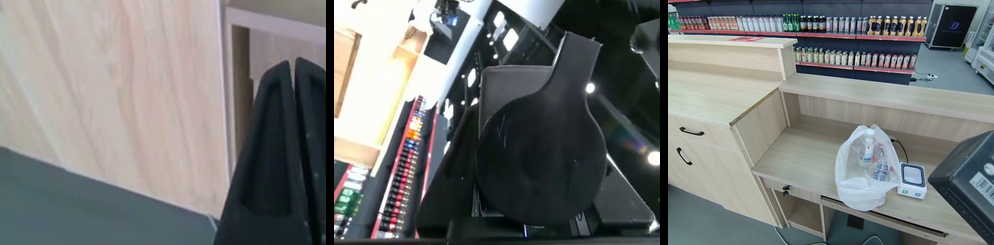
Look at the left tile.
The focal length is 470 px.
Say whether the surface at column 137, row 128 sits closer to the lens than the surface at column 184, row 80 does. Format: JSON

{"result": false}

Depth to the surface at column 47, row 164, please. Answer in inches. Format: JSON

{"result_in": 44.1}

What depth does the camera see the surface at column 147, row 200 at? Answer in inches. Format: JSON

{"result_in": 40.6}

